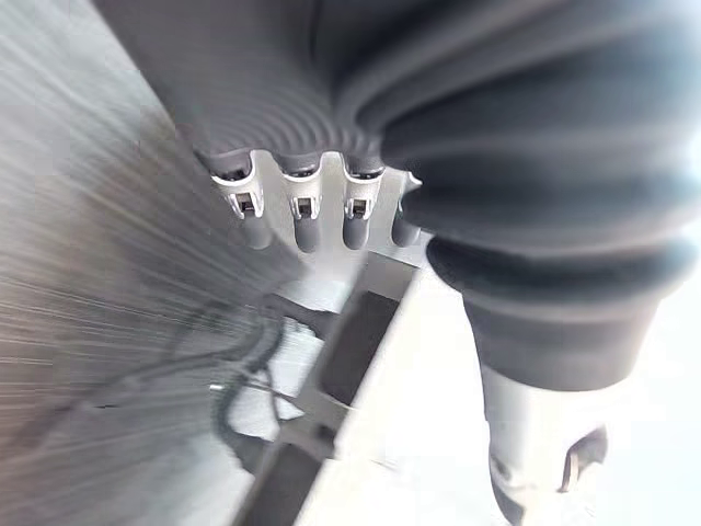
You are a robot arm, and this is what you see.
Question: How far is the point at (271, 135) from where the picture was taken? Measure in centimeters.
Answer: 8 cm or so.

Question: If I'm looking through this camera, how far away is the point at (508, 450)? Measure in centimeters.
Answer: 18 cm or so.

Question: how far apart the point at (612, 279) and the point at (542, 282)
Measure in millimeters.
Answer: Somewhere around 11 mm.

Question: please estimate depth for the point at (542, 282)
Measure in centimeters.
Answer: Close to 6 cm.

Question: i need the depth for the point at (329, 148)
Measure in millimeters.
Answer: I'd estimate 89 mm.

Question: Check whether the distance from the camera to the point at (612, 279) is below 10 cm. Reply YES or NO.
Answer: YES

